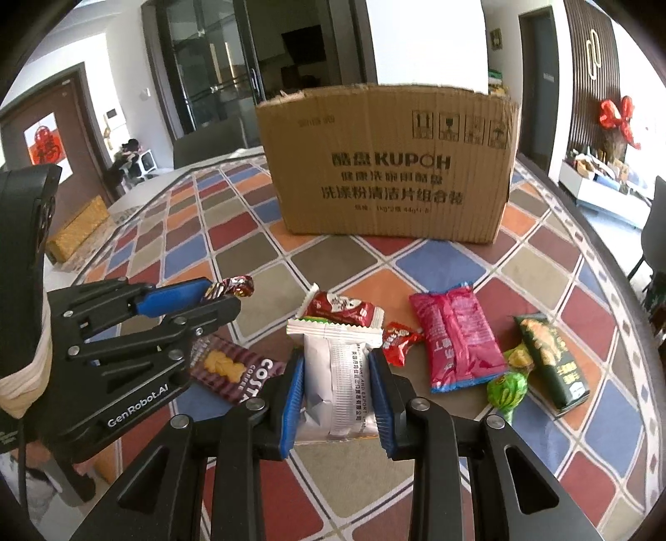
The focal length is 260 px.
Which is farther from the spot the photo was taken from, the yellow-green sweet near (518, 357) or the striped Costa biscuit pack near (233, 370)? The striped Costa biscuit pack
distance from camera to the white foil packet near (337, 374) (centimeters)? 10.2 centimeters
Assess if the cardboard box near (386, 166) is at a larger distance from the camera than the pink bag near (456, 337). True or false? True
